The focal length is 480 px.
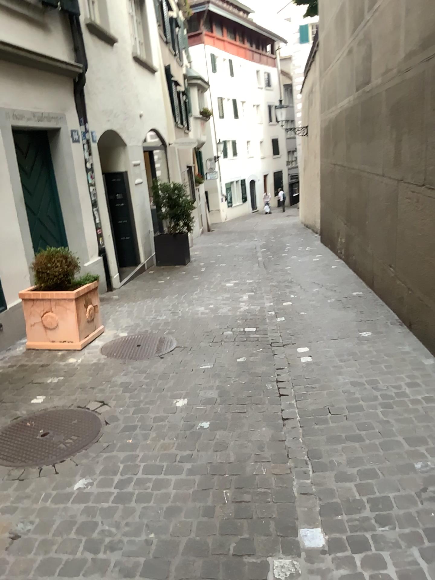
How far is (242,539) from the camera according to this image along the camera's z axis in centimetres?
200

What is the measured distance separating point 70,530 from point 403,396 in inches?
81.8

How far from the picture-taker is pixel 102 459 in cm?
265

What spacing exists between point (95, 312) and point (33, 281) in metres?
0.69

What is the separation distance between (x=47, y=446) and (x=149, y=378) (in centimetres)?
103

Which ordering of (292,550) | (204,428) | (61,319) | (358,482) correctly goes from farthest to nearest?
(61,319) > (204,428) > (358,482) > (292,550)

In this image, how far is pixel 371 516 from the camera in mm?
2068

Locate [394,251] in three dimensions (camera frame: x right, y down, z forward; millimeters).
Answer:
(1655, -346, 4539)

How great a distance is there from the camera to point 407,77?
384cm

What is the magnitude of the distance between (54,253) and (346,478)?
3309 millimetres

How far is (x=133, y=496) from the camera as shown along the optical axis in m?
2.33

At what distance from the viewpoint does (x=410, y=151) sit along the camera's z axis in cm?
392

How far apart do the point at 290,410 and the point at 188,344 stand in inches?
62.2

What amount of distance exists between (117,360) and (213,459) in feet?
5.96

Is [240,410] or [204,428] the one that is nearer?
[204,428]

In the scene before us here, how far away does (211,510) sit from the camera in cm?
219

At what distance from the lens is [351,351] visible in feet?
12.8

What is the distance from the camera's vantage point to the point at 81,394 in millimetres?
3521

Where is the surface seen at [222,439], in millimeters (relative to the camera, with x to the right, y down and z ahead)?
(21, 869, 2771)

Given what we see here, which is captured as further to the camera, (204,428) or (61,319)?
(61,319)

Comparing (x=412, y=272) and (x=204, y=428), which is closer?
(x=204, y=428)

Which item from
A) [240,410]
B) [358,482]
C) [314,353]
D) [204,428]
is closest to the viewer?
[358,482]

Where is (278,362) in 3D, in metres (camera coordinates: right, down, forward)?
(0.48, 0.59, 3.85)
